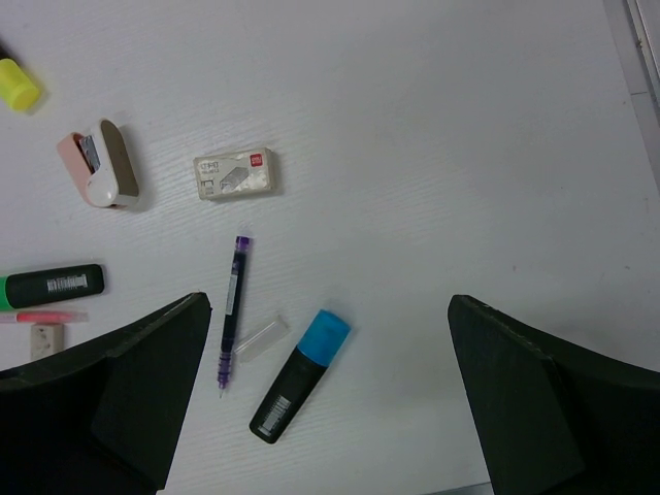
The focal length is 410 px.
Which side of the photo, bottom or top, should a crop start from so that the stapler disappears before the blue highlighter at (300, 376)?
Top
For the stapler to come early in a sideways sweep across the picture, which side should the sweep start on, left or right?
Left
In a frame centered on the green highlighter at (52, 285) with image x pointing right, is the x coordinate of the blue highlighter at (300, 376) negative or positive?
Positive
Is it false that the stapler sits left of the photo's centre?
No
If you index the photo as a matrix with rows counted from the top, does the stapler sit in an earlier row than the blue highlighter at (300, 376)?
Yes
